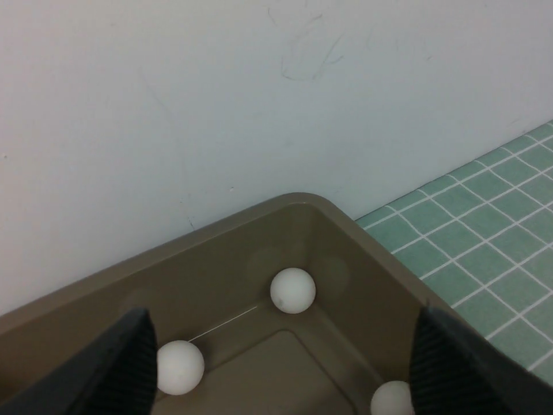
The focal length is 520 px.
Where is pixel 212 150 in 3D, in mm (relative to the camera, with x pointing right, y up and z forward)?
(-46, 41, 375)

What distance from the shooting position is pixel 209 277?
42.1cm

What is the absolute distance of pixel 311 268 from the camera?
1.542ft

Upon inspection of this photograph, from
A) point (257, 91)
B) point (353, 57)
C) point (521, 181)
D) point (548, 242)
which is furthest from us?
point (521, 181)

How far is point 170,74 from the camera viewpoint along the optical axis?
315 mm

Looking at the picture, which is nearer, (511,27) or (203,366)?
(203,366)

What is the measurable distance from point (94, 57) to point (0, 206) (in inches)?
4.15

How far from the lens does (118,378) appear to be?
0.300 feet

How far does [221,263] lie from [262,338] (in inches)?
3.22

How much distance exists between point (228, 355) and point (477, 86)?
36.7 centimetres

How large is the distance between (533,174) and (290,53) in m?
0.414

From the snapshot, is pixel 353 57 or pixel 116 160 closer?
pixel 116 160

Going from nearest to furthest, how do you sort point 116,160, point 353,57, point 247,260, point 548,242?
point 116,160
point 353,57
point 247,260
point 548,242

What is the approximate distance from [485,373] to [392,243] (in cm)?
46.5

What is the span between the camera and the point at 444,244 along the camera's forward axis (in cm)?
54.4

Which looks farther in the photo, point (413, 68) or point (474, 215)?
point (474, 215)

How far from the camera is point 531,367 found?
1.448ft

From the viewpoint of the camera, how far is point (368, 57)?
411mm

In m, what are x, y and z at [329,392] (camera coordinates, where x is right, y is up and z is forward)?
(0.043, -0.149, 0.417)

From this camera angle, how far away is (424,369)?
4.29 inches

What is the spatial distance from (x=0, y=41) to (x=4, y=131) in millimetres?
50

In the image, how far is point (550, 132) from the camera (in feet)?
2.308

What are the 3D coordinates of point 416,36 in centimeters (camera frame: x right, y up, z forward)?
(11.4, 13.9, 42.7)
